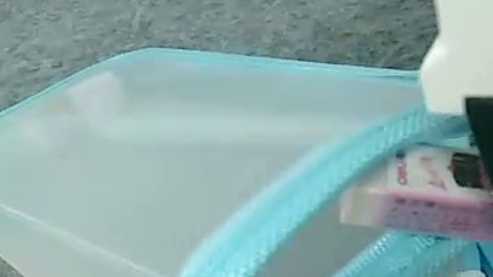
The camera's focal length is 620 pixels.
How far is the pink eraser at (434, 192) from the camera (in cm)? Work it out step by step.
Actual size ≈ 1.7 cm
Opposite edges: (429, 233), (440, 147)
Apparent size = √((440 - 429)² + (233 - 147)²) = 87 px
Distance from the camera = focal length · actual size / apparent size = 620 · 1.7 / 87 = 12.1 cm
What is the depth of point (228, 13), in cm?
29.3
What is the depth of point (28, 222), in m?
0.238
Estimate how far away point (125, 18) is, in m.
0.316
